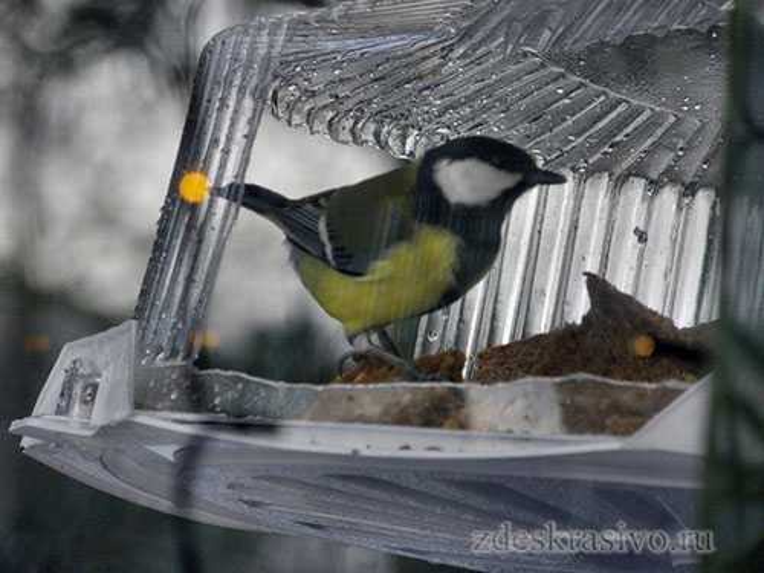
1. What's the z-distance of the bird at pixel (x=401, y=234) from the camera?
77.9 cm
